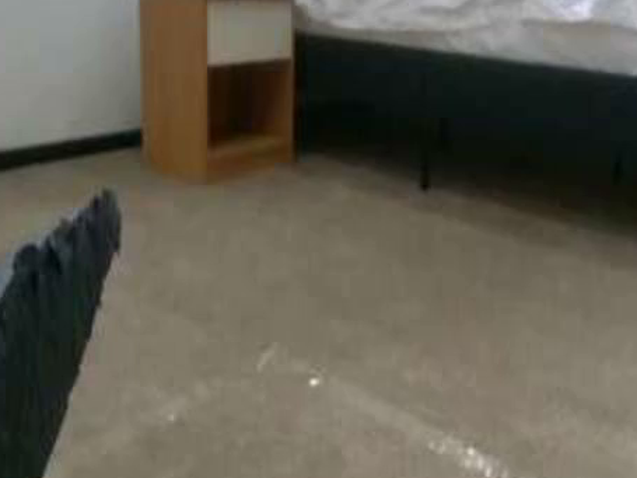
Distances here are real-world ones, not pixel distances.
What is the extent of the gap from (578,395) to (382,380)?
1.041ft

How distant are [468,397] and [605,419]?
0.687ft

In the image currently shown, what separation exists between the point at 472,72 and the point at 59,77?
1325mm

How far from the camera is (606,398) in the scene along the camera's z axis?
1.08m

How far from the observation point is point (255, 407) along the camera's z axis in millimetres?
1048

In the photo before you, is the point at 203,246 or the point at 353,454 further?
the point at 203,246

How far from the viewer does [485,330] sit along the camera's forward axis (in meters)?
1.29

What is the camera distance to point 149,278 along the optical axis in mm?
1466

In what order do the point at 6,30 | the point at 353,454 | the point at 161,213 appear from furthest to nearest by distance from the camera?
the point at 6,30
the point at 161,213
the point at 353,454

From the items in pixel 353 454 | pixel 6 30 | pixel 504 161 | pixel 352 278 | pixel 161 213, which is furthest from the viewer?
pixel 504 161

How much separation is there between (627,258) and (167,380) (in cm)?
114.3

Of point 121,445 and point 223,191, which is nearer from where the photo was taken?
point 121,445

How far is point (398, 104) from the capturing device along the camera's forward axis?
216.4 centimetres

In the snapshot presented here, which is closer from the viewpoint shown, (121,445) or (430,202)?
(121,445)

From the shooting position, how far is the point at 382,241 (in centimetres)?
170.0

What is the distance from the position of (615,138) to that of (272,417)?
116.6cm

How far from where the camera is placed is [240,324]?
1.29m

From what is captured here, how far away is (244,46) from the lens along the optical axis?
84.09 inches

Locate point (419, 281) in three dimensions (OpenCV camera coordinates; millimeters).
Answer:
(222, 69, 1491)

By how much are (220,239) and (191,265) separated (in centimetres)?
16.4

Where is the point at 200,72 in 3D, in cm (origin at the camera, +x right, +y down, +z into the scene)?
(-35.1, -37.5, 204.8)

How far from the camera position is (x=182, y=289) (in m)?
1.43

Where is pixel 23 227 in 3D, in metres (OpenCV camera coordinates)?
(-0.728, -0.021, 1.706)
